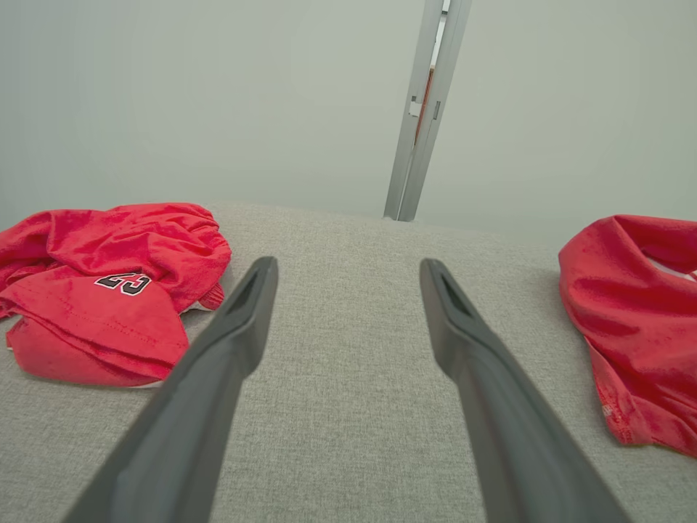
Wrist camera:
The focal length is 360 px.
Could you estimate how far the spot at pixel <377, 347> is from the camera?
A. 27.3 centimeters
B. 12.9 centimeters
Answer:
A.
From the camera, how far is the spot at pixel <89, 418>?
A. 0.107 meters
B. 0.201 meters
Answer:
B.
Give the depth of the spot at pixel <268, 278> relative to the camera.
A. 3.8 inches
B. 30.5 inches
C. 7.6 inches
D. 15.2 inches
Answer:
A.
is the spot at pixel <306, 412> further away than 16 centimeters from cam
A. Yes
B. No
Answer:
A.
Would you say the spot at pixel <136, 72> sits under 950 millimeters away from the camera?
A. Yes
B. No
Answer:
A.
